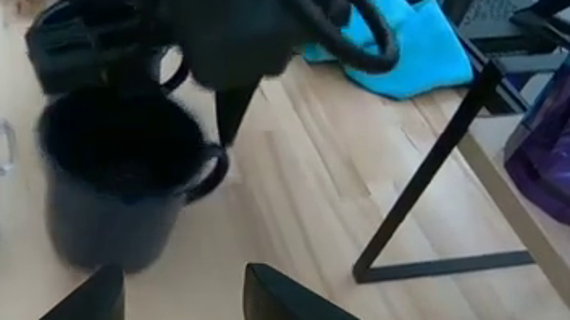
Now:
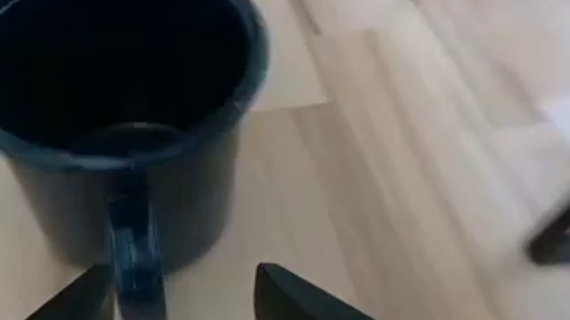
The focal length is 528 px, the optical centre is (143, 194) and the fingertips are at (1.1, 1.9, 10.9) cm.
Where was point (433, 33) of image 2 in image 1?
[307, 134]
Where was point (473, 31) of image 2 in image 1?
[332, 136]
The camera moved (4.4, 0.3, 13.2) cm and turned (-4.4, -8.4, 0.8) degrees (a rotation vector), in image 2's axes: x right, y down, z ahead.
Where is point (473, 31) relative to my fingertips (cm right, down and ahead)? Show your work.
In image 1: (332, 136)
Lens distortion: small
With the camera's turn undone = (332, 136) rotated by (4.4, 8.4, -0.8) degrees = (427, 86)
Shift in y = 86 − 31 = 55 px
Pixels from centre = 86 − 194 = -108 px
Depth = (focal length × move down − pixels from centre × move ahead) / shift = (528 × 0.3 − (-108) × 13.2) / 55 = (158.4 − (-1425.6)) / 55 = 1584 / 55 = 28.8 cm
Right of the camera ≈ 18.2 cm
Down from the camera ≈ -9.0 cm
Offset = (right, down, depth) − fingertips = (18.2, -9.0, 28.8) − (1.1, 1.9, 10.9) = (17.1, -10.9, 17.9) cm
Between the fingers? no
